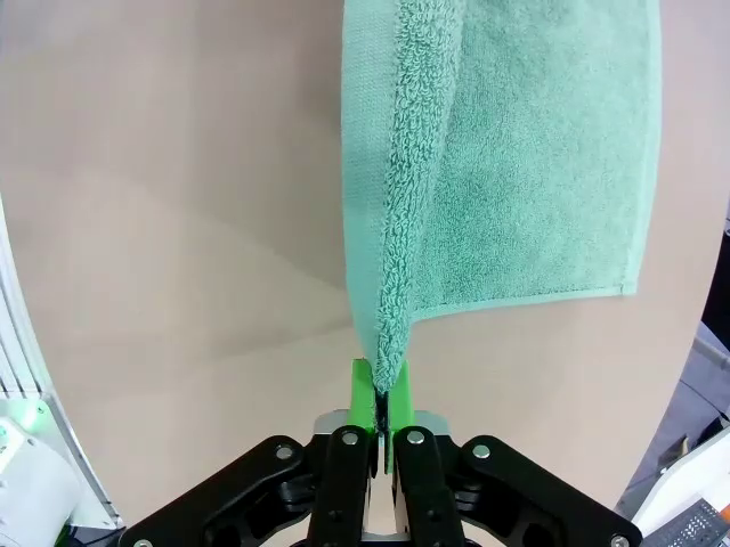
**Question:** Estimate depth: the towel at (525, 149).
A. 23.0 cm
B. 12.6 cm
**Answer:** A

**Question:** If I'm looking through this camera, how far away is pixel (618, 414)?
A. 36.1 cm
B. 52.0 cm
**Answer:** A

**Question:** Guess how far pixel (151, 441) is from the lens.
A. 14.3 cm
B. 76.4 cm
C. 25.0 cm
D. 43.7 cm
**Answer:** C

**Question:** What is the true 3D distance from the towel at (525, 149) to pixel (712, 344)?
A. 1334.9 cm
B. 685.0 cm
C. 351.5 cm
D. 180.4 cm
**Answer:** D

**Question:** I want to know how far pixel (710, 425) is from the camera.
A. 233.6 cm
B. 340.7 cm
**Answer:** A

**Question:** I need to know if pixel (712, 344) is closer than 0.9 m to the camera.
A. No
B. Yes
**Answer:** A

